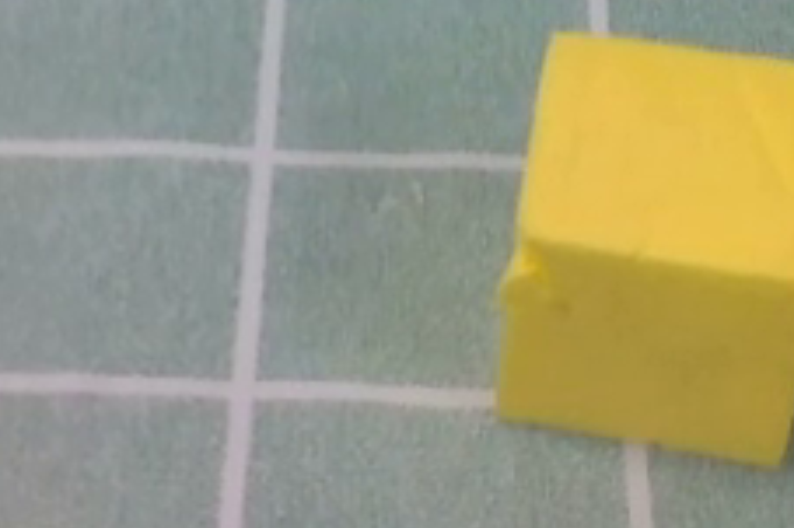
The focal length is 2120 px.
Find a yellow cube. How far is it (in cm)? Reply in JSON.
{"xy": [662, 246], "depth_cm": 23.7}
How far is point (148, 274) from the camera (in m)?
0.276
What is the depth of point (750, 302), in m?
0.238
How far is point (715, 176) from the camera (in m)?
0.245
